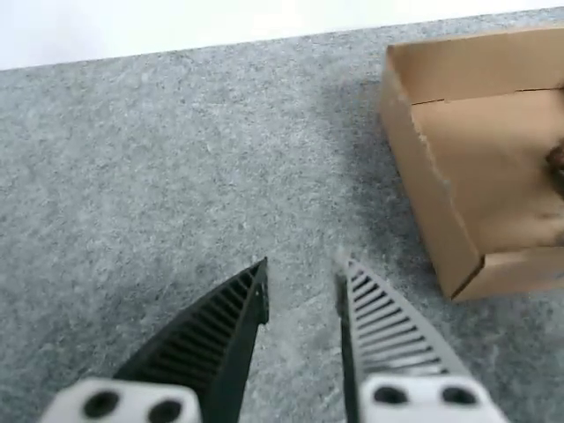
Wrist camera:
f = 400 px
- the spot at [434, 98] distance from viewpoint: 28.2 centimetres
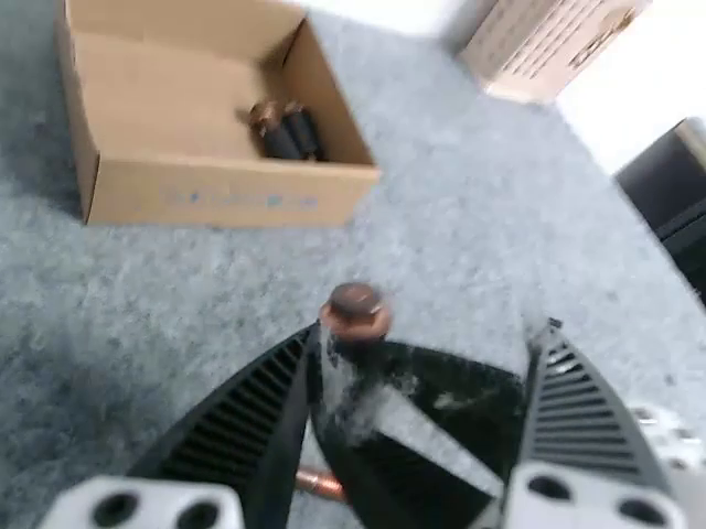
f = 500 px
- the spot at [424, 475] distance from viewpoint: 12.7 centimetres
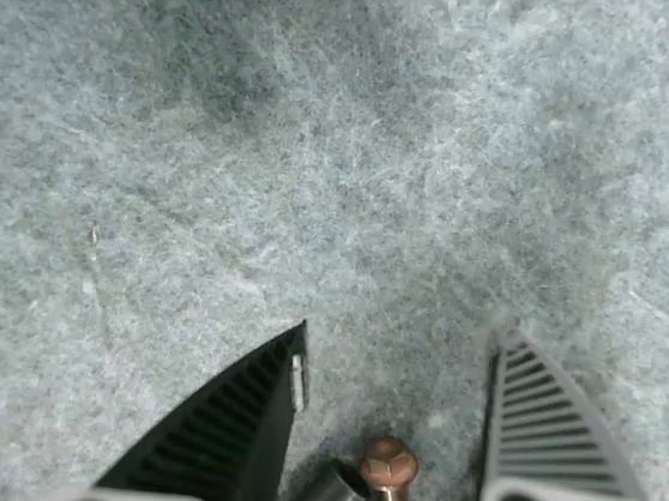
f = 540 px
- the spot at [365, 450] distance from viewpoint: 18.9 centimetres
